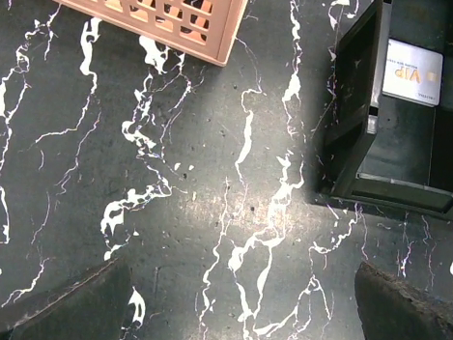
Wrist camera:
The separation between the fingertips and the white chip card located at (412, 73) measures 31.0 centimetres.
